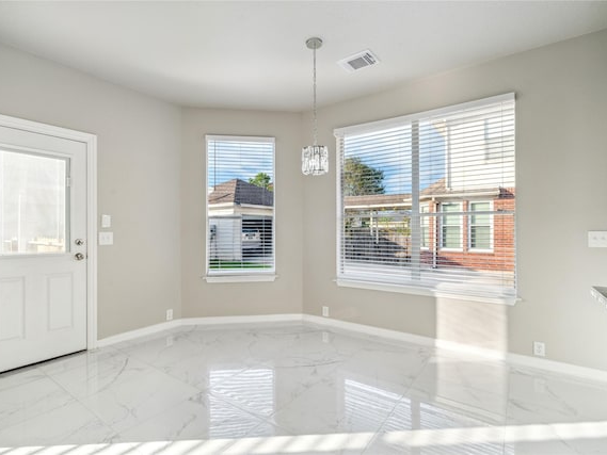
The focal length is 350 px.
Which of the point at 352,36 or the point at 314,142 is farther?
the point at 314,142

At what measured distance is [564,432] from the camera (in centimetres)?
209

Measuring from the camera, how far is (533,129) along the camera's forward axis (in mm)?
3033

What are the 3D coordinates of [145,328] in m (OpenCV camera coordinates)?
(-1.80, 1.15, 3.88)

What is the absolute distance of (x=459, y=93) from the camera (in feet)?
11.2

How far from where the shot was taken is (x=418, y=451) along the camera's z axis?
1.91 meters

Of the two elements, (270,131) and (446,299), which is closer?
(446,299)

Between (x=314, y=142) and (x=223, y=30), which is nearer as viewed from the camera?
(x=223, y=30)

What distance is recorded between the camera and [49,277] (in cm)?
307

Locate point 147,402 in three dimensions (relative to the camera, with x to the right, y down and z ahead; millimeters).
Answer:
(-1093, 1225, 2393)

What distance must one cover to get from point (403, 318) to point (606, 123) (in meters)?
2.39

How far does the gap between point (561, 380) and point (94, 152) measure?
459 centimetres

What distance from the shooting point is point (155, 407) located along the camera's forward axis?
7.62ft

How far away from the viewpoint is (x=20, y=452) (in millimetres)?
1824

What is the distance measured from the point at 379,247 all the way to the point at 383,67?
1886 millimetres

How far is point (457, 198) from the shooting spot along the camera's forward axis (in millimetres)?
3442

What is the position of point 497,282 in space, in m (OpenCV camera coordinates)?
(1.78, 0.51, 3.25)

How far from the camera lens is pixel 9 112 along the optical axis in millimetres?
2801

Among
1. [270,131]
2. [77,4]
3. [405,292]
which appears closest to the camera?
[77,4]

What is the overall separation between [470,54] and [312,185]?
215cm

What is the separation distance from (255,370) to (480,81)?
3.33 meters

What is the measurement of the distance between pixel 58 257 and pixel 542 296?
4320mm

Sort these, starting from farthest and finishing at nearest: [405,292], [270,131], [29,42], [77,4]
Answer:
[270,131]
[405,292]
[29,42]
[77,4]
